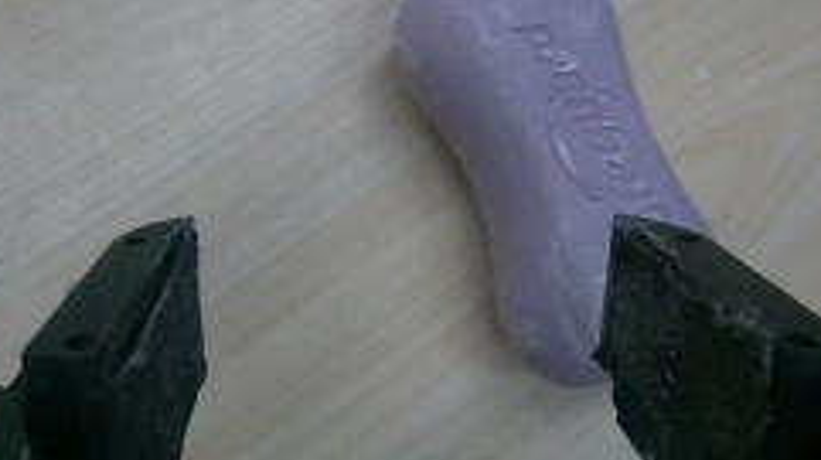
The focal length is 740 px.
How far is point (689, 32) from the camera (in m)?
0.196
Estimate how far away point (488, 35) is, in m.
0.157
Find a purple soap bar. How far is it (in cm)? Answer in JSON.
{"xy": [512, 52], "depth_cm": 15.7}
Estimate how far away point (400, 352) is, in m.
0.164
